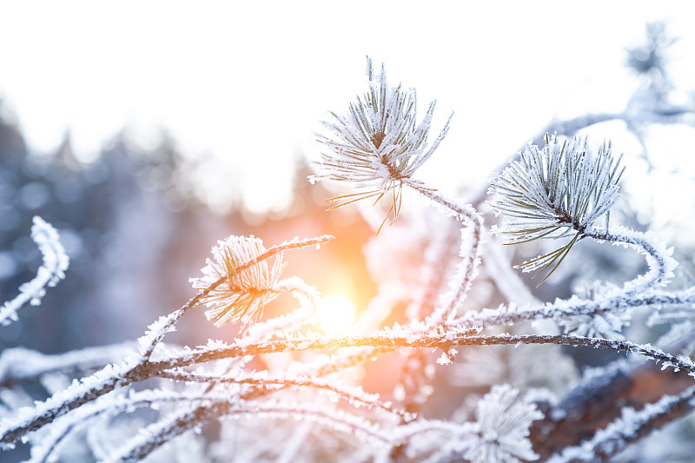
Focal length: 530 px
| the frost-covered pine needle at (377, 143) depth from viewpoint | 281 mm |
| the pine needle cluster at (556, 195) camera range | 289 mm |
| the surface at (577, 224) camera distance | 293 mm |
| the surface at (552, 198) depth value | 290 mm |
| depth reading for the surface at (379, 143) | 281 mm |
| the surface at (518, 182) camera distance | 290 mm |
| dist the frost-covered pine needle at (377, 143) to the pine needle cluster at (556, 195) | 101 mm |
